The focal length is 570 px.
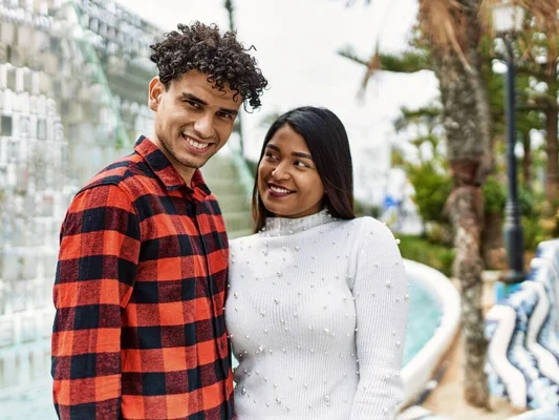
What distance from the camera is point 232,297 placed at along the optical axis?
172 cm

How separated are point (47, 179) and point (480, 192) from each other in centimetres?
284

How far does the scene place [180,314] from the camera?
1.39 m

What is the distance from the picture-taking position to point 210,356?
148 cm

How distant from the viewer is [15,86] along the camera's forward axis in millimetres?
2862

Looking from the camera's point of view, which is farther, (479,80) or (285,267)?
(479,80)

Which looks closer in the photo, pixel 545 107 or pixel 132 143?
pixel 132 143

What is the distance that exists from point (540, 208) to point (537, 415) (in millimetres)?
8705

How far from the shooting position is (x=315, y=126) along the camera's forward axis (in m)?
1.71

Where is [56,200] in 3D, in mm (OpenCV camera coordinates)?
(-1230, -55, 3157)

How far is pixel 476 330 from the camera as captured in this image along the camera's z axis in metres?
3.91

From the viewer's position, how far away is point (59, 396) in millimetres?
1220

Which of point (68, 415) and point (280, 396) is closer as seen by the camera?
point (68, 415)

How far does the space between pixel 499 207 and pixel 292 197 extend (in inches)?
391

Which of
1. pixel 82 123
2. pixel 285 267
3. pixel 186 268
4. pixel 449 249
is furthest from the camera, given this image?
pixel 449 249

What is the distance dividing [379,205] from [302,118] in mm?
15940

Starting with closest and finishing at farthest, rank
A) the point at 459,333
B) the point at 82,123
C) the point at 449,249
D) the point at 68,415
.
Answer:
the point at 68,415 → the point at 82,123 → the point at 459,333 → the point at 449,249

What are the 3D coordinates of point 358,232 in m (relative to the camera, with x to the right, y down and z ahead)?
(0.23, 0.07, 1.70)

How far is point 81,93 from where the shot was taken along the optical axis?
3.43 metres

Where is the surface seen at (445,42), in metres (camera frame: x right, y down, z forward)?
(0.99, -1.00, 3.44)

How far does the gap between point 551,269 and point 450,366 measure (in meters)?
1.19

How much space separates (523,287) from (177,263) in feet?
12.2

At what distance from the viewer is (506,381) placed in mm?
3705
